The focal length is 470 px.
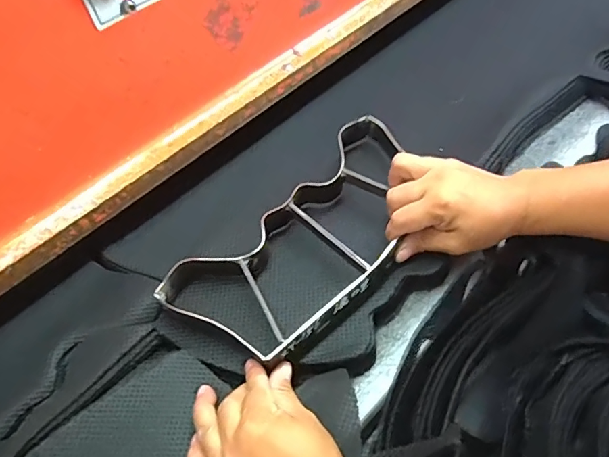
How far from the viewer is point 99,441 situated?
37.7 cm

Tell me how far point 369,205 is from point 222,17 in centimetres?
23.3

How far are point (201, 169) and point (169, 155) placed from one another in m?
0.067

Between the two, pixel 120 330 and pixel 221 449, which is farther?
pixel 120 330

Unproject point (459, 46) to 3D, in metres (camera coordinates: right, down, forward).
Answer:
(0.246, -0.288, 0.732)

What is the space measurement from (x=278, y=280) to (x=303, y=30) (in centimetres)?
29.7

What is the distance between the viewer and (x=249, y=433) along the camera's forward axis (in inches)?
12.38

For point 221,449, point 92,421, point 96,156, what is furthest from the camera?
point 96,156

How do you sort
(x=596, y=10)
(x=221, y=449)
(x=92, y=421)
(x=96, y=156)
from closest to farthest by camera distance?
(x=221, y=449) → (x=92, y=421) → (x=96, y=156) → (x=596, y=10)

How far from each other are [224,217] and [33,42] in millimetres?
247

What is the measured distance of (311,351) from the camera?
1.310ft

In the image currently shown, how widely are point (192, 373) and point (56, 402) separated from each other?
110 millimetres

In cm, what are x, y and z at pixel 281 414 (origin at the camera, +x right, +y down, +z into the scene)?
(-1.6, 13.2, 33.8)

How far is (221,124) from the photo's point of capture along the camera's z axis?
0.495 m

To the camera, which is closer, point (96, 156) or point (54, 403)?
point (54, 403)

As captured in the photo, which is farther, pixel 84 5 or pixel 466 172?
pixel 466 172

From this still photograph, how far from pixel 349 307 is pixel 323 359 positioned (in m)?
0.052

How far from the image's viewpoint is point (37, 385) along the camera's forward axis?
0.405 m

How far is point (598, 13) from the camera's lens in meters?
0.667

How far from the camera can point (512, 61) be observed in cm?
71.8

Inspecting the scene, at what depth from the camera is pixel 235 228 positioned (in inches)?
21.08

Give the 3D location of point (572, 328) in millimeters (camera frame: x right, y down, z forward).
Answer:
(245, 91, 420)

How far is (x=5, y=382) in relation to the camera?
1.347 ft
